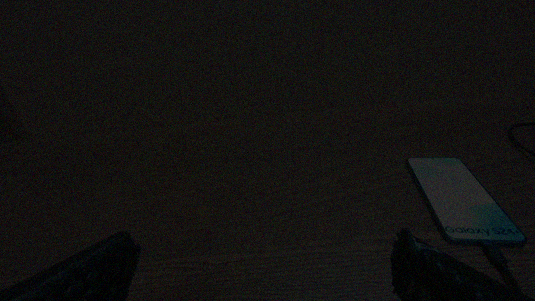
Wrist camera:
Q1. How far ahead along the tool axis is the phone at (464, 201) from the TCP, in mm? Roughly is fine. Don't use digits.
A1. Two hundred millimetres.

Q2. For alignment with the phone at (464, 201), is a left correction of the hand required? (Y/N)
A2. N.

